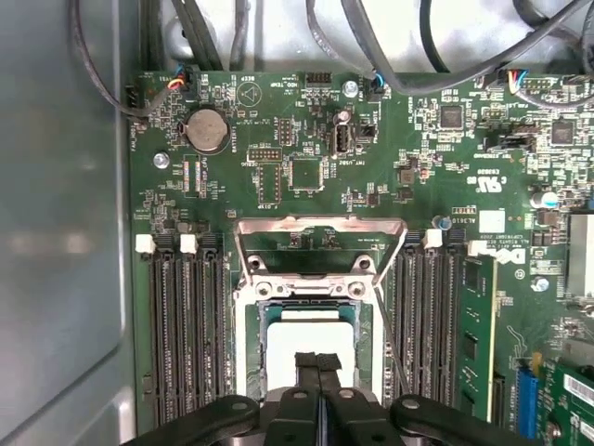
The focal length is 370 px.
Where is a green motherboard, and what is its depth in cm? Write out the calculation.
Location: (477, 176)
Endpoints: (135, 250), (568, 255)
Span in pixels = √((568 - 135)² + (255 - 250)²) = 433 px
Real span ≈ 22.2 cm
Distance from the camera = focal length × real span / span in pixels = 370 × 22.2 / 433 = 19.0 cm
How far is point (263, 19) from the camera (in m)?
0.198
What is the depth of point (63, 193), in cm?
13.7
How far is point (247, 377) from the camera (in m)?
0.192
